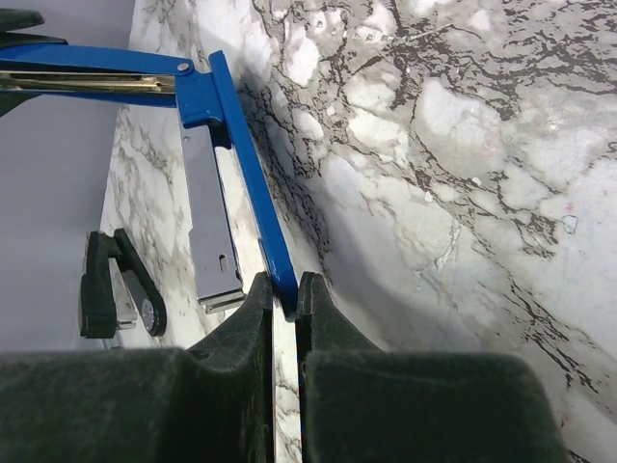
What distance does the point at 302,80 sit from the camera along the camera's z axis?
0.182 metres

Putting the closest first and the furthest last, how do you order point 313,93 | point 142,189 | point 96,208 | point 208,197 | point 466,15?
point 466,15 → point 208,197 → point 313,93 → point 142,189 → point 96,208

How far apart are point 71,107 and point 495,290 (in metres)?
0.484

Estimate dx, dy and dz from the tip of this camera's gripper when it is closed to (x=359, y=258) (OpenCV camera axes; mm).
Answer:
(27, -8, 8)

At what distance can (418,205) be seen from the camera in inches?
5.34

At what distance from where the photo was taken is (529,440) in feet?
0.097

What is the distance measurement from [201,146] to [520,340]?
142mm

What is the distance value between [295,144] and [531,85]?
10.7cm

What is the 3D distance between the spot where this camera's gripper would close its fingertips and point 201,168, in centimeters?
6.2

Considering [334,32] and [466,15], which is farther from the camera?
[334,32]

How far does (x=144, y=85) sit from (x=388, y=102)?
132 mm

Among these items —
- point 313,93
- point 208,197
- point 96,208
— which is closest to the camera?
point 208,197

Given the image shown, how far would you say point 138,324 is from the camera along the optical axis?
0.385 metres

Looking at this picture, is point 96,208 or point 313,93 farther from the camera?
point 96,208

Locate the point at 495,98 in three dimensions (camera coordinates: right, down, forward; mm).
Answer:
(56, -41, 114)

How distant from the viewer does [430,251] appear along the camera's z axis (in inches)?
5.21

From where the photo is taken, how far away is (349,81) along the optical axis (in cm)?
15.9

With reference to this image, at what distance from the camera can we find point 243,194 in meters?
0.225

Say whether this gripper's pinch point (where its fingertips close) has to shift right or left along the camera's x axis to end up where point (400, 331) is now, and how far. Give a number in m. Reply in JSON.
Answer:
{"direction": "right", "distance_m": 0.041}

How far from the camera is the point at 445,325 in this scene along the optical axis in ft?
0.421

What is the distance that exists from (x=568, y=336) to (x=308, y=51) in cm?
15.4

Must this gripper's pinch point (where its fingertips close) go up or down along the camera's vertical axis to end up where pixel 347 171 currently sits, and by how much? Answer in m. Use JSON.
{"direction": "up", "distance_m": 0.044}

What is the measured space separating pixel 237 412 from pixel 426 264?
9.7 centimetres

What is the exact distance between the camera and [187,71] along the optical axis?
19.0cm

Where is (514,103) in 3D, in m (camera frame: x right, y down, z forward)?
(0.060, -0.038, 0.110)

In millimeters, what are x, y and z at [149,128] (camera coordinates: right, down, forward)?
(-146, -95, 344)

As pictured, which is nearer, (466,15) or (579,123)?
(579,123)
